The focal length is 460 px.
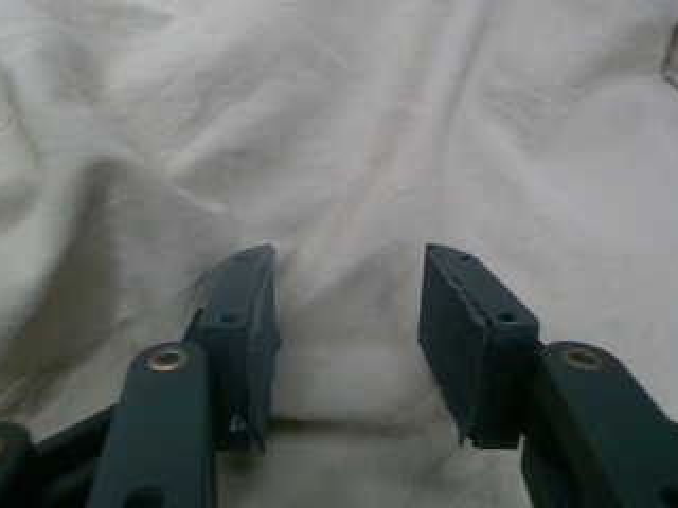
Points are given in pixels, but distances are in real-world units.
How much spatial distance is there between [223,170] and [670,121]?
0.540 ft

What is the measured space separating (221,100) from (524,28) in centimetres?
12.6

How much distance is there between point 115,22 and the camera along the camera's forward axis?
0.448 ft

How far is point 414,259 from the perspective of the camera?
117mm

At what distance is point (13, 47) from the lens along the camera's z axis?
107 millimetres

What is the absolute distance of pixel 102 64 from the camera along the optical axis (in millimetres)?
122

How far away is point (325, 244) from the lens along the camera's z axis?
4.37 inches

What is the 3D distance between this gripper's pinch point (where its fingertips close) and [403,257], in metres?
0.016

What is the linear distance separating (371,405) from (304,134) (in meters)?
0.075

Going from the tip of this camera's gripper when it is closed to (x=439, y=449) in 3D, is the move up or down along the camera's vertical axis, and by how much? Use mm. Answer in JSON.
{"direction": "down", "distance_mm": 32}

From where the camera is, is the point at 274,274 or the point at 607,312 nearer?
the point at 274,274

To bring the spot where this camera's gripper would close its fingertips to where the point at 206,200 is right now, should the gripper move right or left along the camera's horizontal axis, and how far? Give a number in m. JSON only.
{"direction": "left", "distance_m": 0.033}

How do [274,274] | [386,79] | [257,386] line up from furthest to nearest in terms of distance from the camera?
[386,79] → [274,274] → [257,386]

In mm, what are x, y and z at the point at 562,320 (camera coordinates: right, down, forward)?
(57, 17, 121)

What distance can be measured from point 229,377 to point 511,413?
0.045 meters

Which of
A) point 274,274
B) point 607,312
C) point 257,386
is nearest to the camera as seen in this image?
point 257,386

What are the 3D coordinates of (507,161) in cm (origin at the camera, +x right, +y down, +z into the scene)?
(5.3, -2.9, 14.8)

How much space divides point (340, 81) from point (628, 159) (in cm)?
10.3

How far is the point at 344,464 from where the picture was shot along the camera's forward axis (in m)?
0.091

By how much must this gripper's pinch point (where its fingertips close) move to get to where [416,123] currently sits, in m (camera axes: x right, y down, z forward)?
(0.022, -0.047, 0.029)

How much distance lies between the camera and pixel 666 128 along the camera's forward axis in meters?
0.175

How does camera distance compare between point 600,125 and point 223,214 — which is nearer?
point 223,214

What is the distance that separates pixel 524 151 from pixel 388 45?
5.9 cm

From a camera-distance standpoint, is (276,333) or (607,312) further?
(607,312)

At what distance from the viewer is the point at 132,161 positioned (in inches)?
3.83

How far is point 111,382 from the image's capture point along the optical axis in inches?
3.52

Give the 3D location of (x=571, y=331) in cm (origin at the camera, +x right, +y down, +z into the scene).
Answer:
(5.8, 1.9, 12.0)
